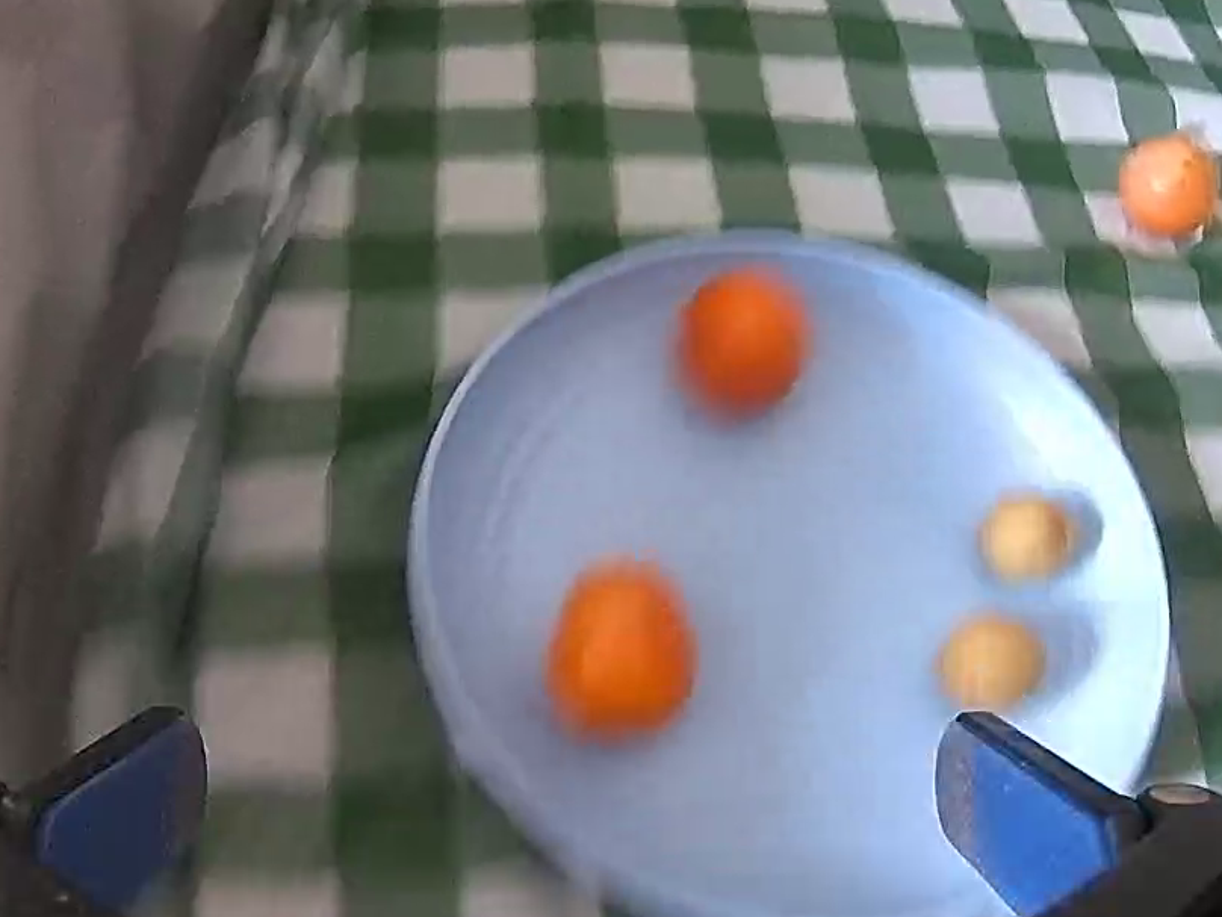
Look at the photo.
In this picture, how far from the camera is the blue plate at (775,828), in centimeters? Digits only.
24.7
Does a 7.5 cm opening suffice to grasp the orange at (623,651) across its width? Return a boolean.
true
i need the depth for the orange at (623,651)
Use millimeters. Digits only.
241
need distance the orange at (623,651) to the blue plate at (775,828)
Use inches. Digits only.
2.2
